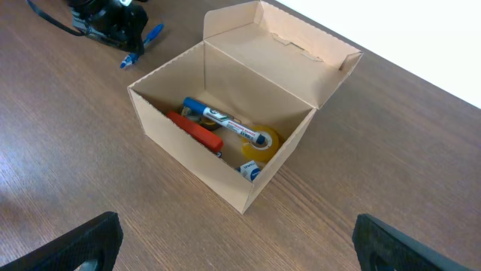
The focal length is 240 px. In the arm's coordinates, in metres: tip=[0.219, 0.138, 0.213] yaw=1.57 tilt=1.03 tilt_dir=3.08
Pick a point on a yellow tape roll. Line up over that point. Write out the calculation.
Yellow tape roll: pixel (259, 153)
Spot straight below the gripper: below the image
Offset right in the image ≈ 0.051 m
Offset up in the image ≈ 0.155 m
Image right, in the arm's axes = (cos(yaw), sin(yaw)) = (cos(1.57), sin(1.57)) = (0.001, 1.000)
Image up, in the arm's axes = (-sin(yaw), cos(yaw)) = (-1.000, 0.001)
Move = offset right × image right + offset up × image up = 0.051 × (0.001, 1.000) + 0.155 × (-1.000, 0.001) = (-0.155, 0.051) m
Target = tip + move = (0.219, 0.138) + (-0.155, 0.051) = (0.064, 0.189) m
Length of the move = √((-0.155)² + 0.051²) = 0.163 m
Already lined up (within 0.02 m)? 0.163 ≥ 0.02, so no
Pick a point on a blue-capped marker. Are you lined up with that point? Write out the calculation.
Blue-capped marker: pixel (199, 108)
Spot straight below the gripper: below the image
Offset right in the image ≈ -0.041 m
Offset up in the image ≈ 0.218 m
Image right, in the arm's axes = (cos(yaw), sin(yaw)) = (cos(1.57), sin(1.57)) = (0.001, 1.000)
Image up, in the arm's axes = (-sin(yaw), cos(yaw)) = (-1.000, 0.001)
Move = offset right × image right + offset up × image up = -0.041 × (0.001, 1.000) + 0.218 × (-1.000, 0.001) = (-0.218, -0.041) m
Target = tip + move = (0.219, 0.138) + (-0.218, -0.041) = (0.001, 0.097) m
Length of the move = √((-0.218)² + (-0.041)²) = 0.222 m
Lined up (within 0.02 m)? 0.222 ≥ 0.02, so no
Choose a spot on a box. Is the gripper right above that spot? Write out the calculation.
Box: pixel (267, 66)
Spot straight below the gripper: below the image
Offset right in the image ≈ 0.053 m
Offset up in the image ≈ 0.249 m
Image right, in the arm's axes = (cos(yaw), sin(yaw)) = (cos(1.57), sin(1.57)) = (0.001, 1.000)
Image up, in the arm's axes = (-sin(yaw), cos(yaw)) = (-1.000, 0.001)
Move = offset right × image right + offset up × image up = 0.053 × (0.001, 1.000) + 0.249 × (-1.000, 0.001) = (-0.249, 0.053) m
Target = tip + move = (0.219, 0.138) + (-0.249, 0.053) = (-0.030, 0.191) m
Length of the move = √((-0.249)² + 0.053²) = 0.255 m
Lined up (within 0.02 m)? 0.255 ≥ 0.02, so no
